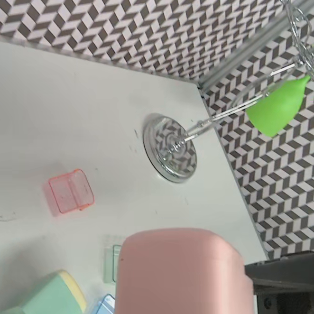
### How wide is the tray located at (70, 192) where the fingers would close on it? Measure in centimetres.
roughly 7.9 centimeters

### So how far away from us is the tray located at (70, 192) in this picture? Measure in centimetres.
roughly 52.7 centimeters

